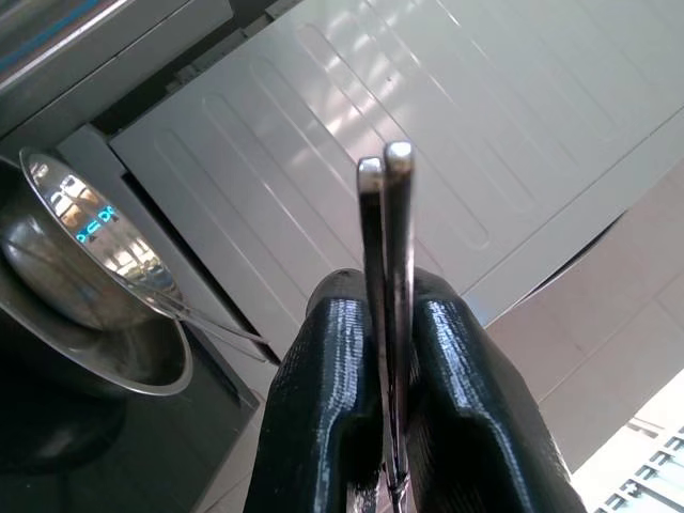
Query: So how far is pixel (337, 58) from pixel (181, 339), in m?
Result: My estimate is 0.476 m.
Query: Between pixel (335, 222) and pixel (276, 284), how far is it, in m?
Result: Approximately 0.118 m.
Query: Can you estimate how far pixel (136, 173) is from pixel (234, 208), in m?
Result: About 0.136 m apart.
Query: Determine whether pixel (181, 339) is positioned farther from the camera than pixel (136, 173).
Result: no
Query: Find the depth of pixel (234, 208). Use m.
Result: The depth is 0.573 m.
Query: Pixel (259, 258) closer than 0.2 m to the lens?
Result: no
